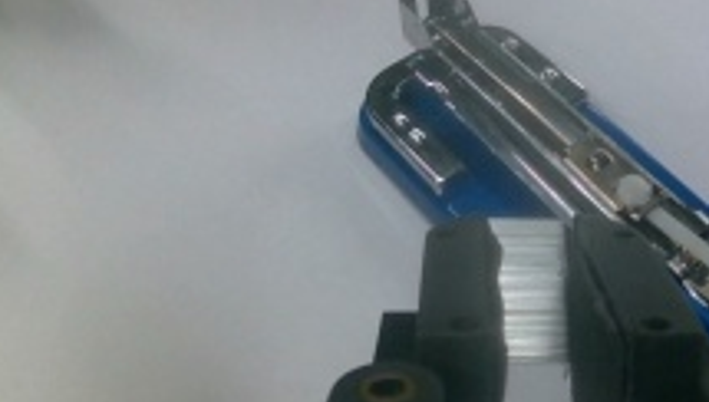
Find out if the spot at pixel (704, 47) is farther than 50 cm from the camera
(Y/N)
N.
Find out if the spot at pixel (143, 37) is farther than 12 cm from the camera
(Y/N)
Y.
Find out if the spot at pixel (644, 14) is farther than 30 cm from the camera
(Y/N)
N.
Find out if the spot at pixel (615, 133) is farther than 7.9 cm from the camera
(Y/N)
Y.
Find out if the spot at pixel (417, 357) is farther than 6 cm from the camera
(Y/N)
Y.
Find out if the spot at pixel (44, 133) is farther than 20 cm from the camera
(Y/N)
Y.
